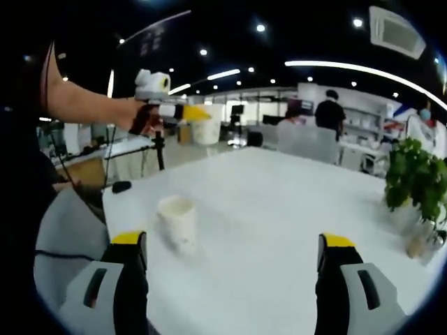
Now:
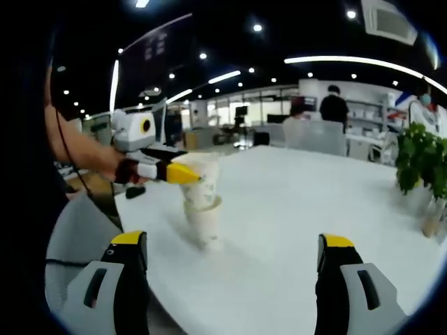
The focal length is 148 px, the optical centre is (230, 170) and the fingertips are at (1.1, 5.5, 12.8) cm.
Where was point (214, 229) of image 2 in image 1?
[187, 232]
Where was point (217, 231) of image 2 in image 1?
[190, 234]
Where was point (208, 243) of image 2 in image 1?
[180, 245]
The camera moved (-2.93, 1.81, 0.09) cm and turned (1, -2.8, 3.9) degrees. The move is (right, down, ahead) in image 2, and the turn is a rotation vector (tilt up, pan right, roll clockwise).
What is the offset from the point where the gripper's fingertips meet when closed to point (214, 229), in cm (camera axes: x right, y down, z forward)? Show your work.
In image 1: (187, 232)
Lens distortion: too large to triangulate
Depth by eye ≈ 25.1 cm
Right of the camera ≈ -2.8 cm
Down from the camera ≈ 10.8 cm
From the fingertips = (right, down, depth) - fingertips = (-2.8, 10.8, 25.1) - (1.1, 5.5, 12.8) = (-3.9, 5.3, 12.3) cm
Between the fingers? no
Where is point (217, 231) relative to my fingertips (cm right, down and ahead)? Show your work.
In image 1: (190, 234)
Lens distortion: too large to triangulate
Depth by eye ≈ 26.0 cm
Right of the camera ≈ -2.4 cm
Down from the camera ≈ 11.5 cm
From the fingertips = (right, down, depth) - fingertips = (-2.4, 11.5, 26.0) - (1.1, 5.5, 12.8) = (-3.5, 6.0, 13.2) cm
Between the fingers? no
